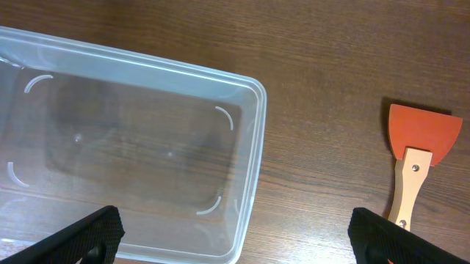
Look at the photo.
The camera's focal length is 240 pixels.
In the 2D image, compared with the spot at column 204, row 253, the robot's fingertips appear higher.
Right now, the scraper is 337 mm from the gripper tips.
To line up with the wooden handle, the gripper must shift right.
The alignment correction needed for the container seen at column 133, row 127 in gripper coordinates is 139 mm left and 60 mm down.
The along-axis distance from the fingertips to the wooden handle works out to 195 mm.
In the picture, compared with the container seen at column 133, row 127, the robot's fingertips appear lower.
